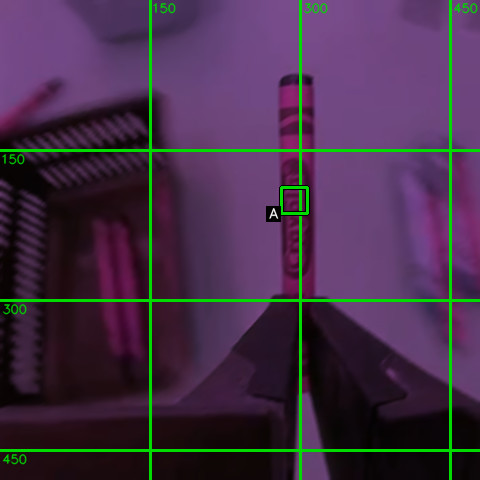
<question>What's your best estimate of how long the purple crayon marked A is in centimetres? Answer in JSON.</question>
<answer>{"estimate_cm": 5.1}</answer>
